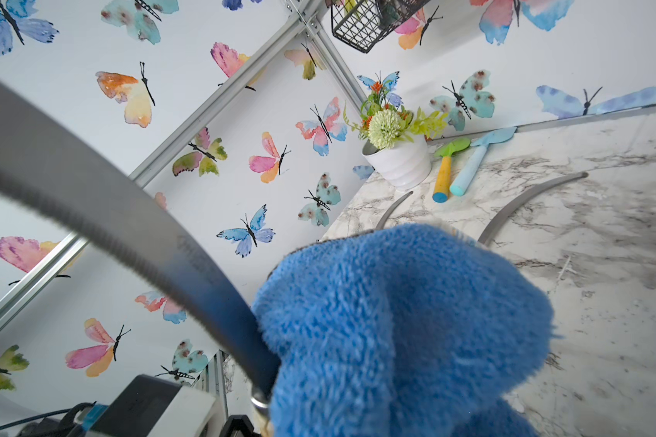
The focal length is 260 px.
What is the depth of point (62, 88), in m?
0.50
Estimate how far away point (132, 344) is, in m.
0.60
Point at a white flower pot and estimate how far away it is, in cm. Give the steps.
Pixel: (400, 165)
Opposite edges: (374, 168), (432, 161)
Apparent span = sqrt((432 - 374)^2 + (168 - 161)^2) = 58 px
Physical span: about 12.4 cm
Distance = focal length * physical span / apparent span = 260 * 12.4 / 58 = 55.6 cm
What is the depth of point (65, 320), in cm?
53.8
